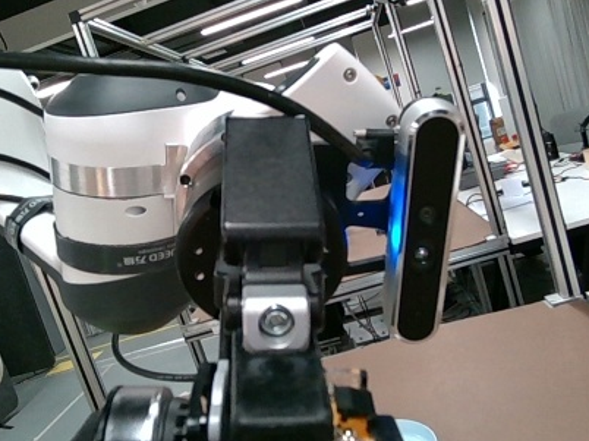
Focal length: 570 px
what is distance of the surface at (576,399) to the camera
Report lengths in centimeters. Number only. 88.2
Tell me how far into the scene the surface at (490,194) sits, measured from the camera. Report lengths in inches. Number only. 77.5
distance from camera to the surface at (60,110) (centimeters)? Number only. 26.7
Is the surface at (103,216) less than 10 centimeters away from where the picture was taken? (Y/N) N.
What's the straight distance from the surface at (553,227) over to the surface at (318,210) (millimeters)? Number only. 1226
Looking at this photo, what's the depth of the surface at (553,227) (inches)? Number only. 49.0
